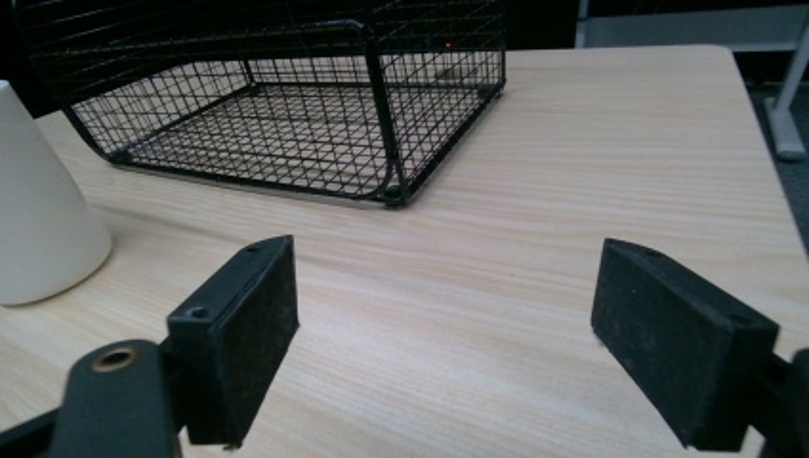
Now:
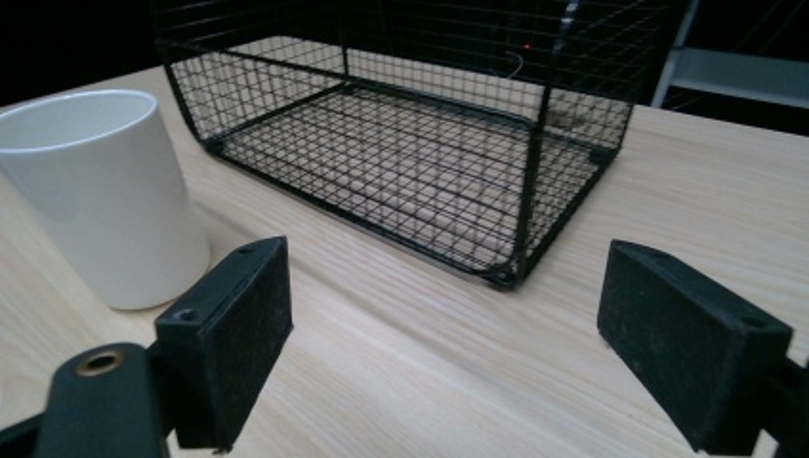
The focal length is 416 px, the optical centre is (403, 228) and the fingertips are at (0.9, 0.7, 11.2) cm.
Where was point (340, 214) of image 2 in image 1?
[241, 182]
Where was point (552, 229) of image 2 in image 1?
[439, 153]
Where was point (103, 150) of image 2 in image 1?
out of view
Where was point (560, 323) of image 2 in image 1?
[449, 222]
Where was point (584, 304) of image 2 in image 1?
[473, 202]
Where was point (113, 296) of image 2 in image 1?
[7, 294]
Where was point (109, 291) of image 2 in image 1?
[4, 289]
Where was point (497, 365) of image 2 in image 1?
[389, 265]
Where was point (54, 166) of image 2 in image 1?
out of view
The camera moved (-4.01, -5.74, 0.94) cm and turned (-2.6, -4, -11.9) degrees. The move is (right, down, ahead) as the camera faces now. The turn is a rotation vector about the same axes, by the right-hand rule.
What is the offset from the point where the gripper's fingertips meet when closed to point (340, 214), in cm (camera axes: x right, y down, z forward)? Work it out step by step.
In image 1: (241, 182)
Lens distortion: small
Corrected for the turn = (241, 182) rotated by (2.6, 4, 11.9) degrees = (287, 135)
Disparity in y = 135 − 214 = -79 px
Pixels from centre = 135 − 228 = -93 px
Depth = (focal length × move down − pixels from centre × move ahead) ÷ disparity = (416 × (-5.74) − (-93) × 0.94) ÷ (-79) = (-2387.84 − (-87.42)) ÷ (-79) = -2300.42 ÷ (-79) = 29.1 cm
Right of the camera = (x − centre x) × depth ÷ focal length = (340 − 403) × 29.1 ÷ 416 = -4.4 cm
Down from the camera = (y − centre y) × depth ÷ focal length = (214 − 228) × 29.1 ÷ 416 = -1.0 cm
From the fingertips = (right, down, depth) − fingertips = (-4.4, -1.0, 29.1) − (0.9, 0.7, 11.2) = (-5.3, -1.7, 17.9) cm
Between the fingers? no
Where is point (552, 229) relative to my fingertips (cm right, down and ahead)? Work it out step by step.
In image 1: (439, 153)
Lens distortion: small
Corrected for the turn = (439, 153) rotated by (2.6, 4, 11.9) degrees = (486, 145)
Disparity in y = 145 − 229 = -84 px
Pixels from centre = 145 − 228 = -83 px
Depth = (focal length × move down − pixels from centre × move ahead) ÷ disparity = (416 × (-5.74) − (-83) × 0.94) ÷ (-84) = (-2387.84 − (-78.02)) ÷ (-84) = -2309.82 ÷ (-84) = 27.5 cm
Right of the camera = (x − centre x) × depth ÷ focal length = (552 − 403) × 27.5 ÷ 416 = 9.8 cm
Down from the camera = (y − centre y) × depth ÷ focal length = (229 − 228) × 27.5 ÷ 416 = 0.1 cm
From the fingertips = (right, down, depth) − fingertips = (9.8, 0.1, 27.5) − (0.9, 0.7, 11.2) = (8.9, -0.6, 16.3) cm
Between the fingers? no
